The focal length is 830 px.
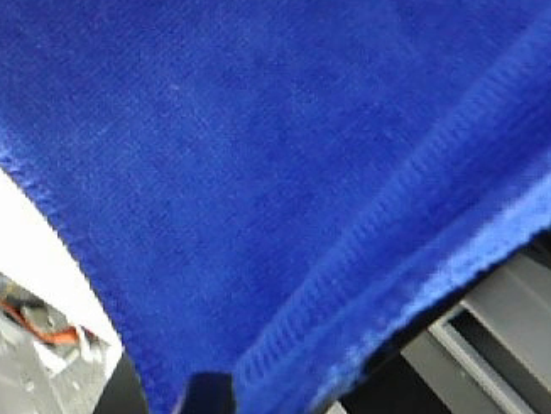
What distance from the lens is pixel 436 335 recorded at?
42.3 cm

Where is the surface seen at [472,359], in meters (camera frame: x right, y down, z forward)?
(0.097, 0.075, 0.416)

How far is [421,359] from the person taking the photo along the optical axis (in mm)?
428

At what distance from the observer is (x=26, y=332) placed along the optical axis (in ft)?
4.551

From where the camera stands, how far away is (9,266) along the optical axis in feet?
1.549

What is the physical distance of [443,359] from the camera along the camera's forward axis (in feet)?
1.397

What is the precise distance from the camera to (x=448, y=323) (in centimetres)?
42.2

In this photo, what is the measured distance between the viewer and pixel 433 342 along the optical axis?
42.6 cm

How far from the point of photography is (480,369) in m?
0.413

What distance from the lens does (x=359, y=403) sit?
368mm
